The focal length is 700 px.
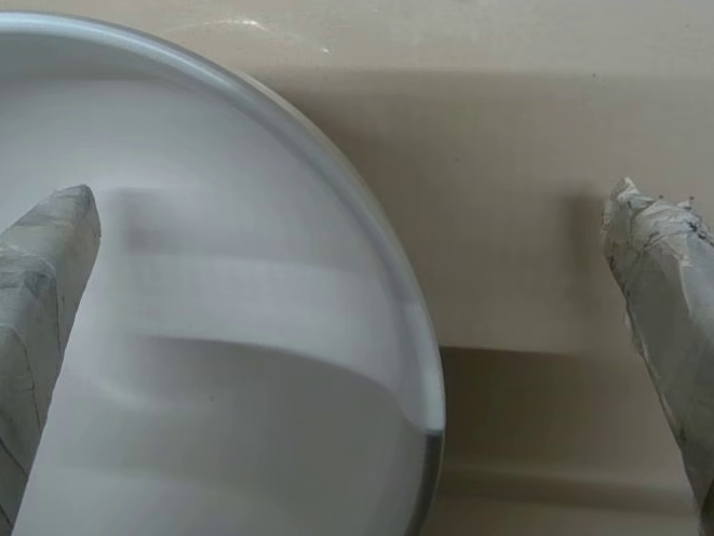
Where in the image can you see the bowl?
[212, 377]

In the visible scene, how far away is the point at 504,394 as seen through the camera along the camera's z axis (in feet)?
0.54

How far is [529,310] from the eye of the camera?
0.514ft

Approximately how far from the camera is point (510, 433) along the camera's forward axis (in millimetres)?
169

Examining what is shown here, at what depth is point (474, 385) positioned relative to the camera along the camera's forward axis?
0.16 m

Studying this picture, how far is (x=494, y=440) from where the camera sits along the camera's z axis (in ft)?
0.56
